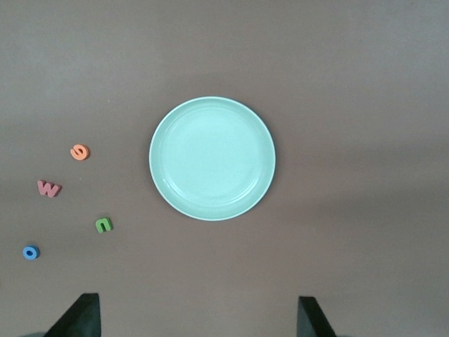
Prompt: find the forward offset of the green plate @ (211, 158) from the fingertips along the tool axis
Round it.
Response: 39 cm more.

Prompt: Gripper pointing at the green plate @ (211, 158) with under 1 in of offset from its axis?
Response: No

